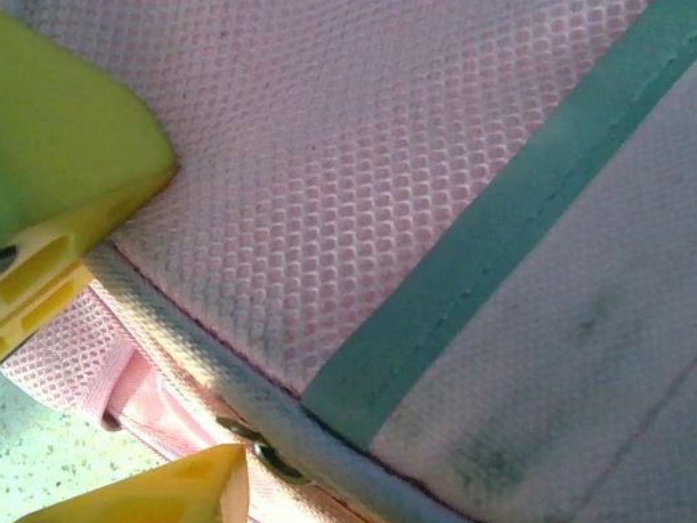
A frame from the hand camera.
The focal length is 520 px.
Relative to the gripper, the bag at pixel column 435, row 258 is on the right.
